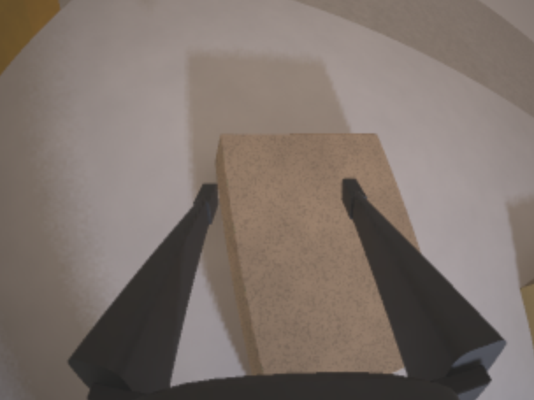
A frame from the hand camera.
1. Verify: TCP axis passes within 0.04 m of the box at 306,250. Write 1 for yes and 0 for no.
0
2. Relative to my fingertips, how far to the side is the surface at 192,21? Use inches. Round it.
left by 5 in
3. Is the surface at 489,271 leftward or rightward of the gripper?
right
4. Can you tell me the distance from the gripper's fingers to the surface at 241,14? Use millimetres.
358 mm
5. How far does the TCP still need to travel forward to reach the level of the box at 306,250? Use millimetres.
32 mm
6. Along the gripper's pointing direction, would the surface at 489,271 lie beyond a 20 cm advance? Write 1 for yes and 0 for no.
0
